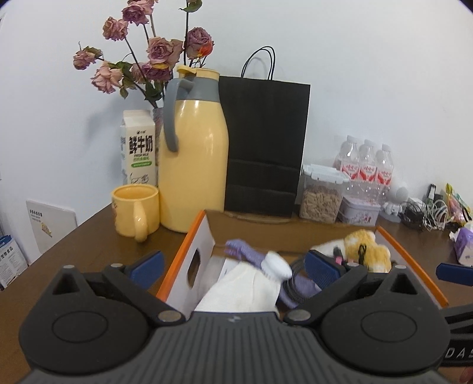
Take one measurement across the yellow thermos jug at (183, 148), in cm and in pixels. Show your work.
Real size: about 13.2 cm
Edges: (159, 147), (228, 151)
Apparent size = sqrt((228 - 159)^2 + (151 - 147)^2) = 69 px
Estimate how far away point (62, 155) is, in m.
0.67
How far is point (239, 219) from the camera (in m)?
0.36
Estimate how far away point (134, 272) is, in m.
0.10
